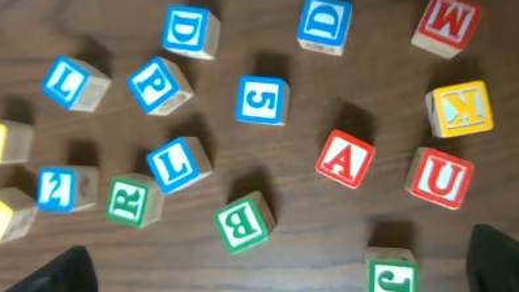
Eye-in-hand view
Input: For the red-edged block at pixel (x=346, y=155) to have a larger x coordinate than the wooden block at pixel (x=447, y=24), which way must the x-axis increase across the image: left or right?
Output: left
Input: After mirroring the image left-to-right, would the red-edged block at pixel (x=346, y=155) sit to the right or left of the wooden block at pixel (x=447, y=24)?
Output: right
